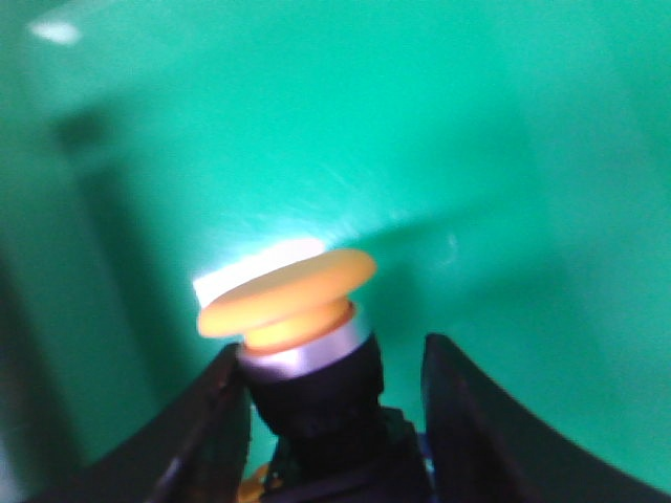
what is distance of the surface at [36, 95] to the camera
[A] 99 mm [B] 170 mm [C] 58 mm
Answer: B
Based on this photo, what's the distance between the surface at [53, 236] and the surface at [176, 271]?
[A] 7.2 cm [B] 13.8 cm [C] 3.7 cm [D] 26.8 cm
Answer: C
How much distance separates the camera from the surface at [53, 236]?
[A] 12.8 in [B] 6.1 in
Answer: B
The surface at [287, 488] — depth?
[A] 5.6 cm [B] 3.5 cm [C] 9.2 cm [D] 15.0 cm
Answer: C
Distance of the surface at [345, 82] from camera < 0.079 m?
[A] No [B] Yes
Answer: A
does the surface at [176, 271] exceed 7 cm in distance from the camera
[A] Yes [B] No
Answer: A
